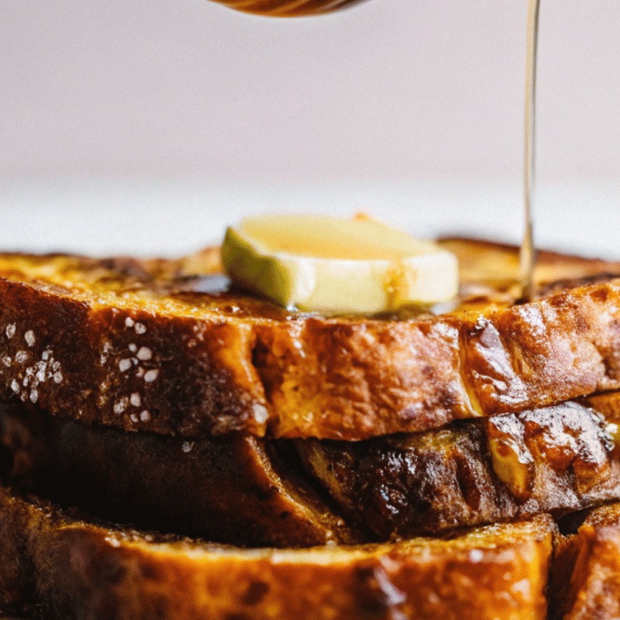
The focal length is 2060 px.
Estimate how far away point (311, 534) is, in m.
0.254
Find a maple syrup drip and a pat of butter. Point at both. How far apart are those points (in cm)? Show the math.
Maple syrup drip: at (530, 99), depth ≈ 28.3 cm
Pat of butter: at (338, 265), depth ≈ 27.1 cm
Offset in the image plane ≈ 3.5 cm
Depth offset = 28.3 - 27.1 = 1.2 cm
Total distance = sqrt(offset in the image plane^2 + depth offset^2) = sqrt(3.5^2 + 1.2^2) = 3.7 cm
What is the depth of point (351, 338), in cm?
25.6
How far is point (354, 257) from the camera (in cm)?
27.5
